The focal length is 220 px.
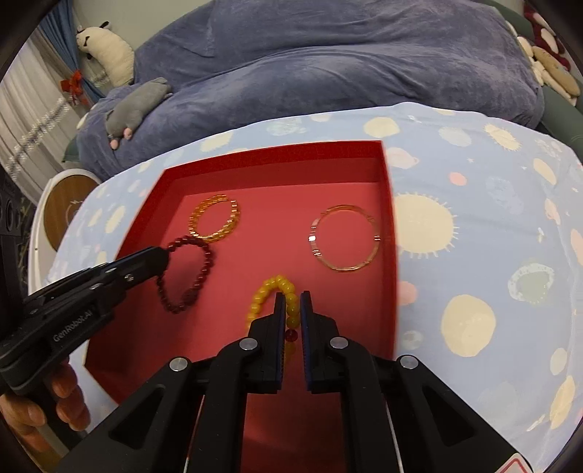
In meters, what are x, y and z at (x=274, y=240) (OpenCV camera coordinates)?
(-0.016, -0.004, 0.194)

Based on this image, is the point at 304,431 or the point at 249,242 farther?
the point at 249,242

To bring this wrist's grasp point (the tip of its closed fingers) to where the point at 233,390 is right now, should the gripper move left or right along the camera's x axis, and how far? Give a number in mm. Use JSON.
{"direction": "left", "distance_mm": 18}

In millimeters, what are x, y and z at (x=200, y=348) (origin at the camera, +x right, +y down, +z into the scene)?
(-75, 84, 159)

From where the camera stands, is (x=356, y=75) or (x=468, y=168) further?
(x=356, y=75)

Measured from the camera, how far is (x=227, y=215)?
0.23m

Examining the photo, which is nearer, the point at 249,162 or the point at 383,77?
the point at 249,162

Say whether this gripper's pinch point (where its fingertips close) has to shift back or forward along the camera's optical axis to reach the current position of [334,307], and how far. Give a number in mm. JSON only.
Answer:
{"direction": "forward", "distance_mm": 22}

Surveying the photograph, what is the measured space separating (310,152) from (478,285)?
6.99 inches

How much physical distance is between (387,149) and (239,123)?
2.063 feet

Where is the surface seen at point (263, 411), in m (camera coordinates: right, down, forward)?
(-0.020, 0.114, 0.123)

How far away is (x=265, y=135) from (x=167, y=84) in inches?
46.15

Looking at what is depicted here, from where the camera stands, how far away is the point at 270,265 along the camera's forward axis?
18.3 centimetres

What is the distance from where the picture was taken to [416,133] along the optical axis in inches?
8.77

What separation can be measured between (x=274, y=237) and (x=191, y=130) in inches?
30.06

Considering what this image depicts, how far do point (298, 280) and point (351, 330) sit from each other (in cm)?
5.5

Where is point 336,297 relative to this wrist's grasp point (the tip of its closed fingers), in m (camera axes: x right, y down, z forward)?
(0.030, 0.000, 0.025)

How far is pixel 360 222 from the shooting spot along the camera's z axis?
0.18 m

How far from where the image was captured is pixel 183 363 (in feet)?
0.20

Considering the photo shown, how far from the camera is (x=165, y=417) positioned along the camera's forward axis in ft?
0.13

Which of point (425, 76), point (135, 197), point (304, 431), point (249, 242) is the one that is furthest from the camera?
point (425, 76)

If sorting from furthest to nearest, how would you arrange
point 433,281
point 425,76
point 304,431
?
1. point 425,76
2. point 433,281
3. point 304,431

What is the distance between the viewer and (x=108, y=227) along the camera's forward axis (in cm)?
31.1

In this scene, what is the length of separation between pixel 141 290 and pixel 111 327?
0.06 metres

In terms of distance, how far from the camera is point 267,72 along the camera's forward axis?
62.2 cm

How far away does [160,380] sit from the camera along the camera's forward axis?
0.05 meters

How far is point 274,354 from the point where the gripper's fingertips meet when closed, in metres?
0.06
